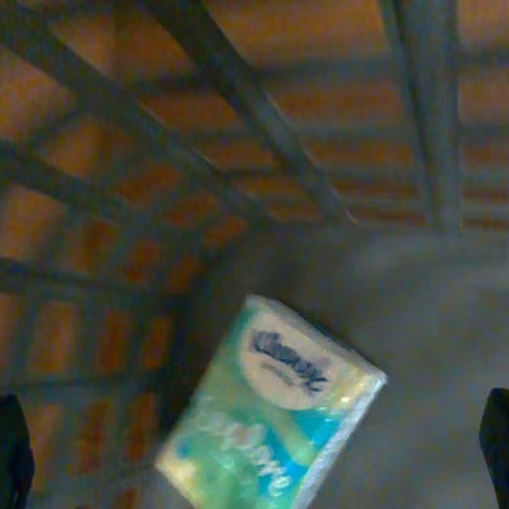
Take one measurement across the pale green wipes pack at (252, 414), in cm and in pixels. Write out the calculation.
Real size: about 5.1 cm
Edge pixels: (201, 382), (330, 463)
Size in the image = sqrt((330 - 201)^2 + (463 - 382)^2) = 152 px
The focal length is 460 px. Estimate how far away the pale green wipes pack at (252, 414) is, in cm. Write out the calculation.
Distance from the camera = focal length * real size / size in the image = 460 * 5.1 / 152 = 15.4 cm
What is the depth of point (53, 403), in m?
0.141
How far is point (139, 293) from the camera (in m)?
0.164
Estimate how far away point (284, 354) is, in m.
0.151
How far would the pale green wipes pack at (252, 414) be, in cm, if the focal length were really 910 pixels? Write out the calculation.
Distance from the camera = focal length * real size / size in the image = 910 * 5.1 / 152 = 30.5 cm
